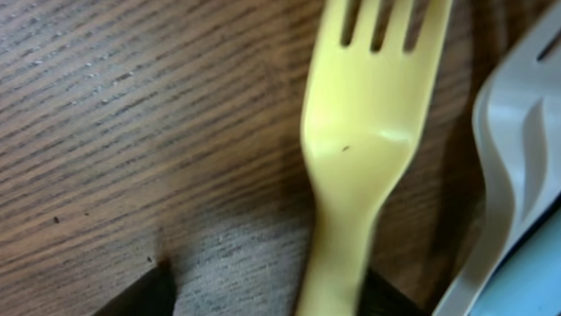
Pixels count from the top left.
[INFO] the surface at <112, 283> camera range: 9.6 centimetres
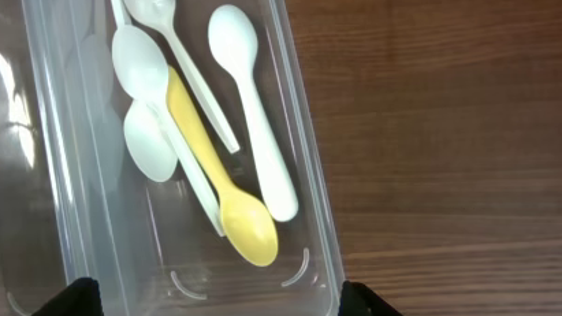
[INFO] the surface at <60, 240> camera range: 31.3 centimetres
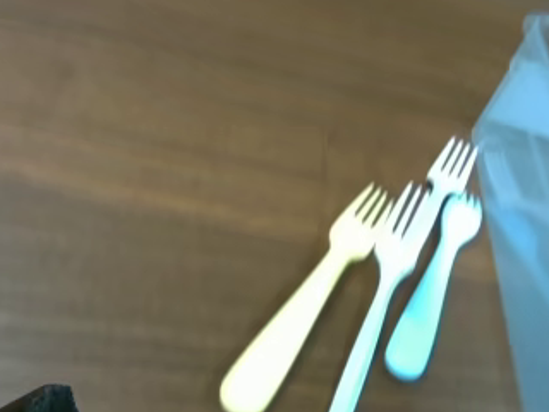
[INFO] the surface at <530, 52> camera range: 33.4 centimetres
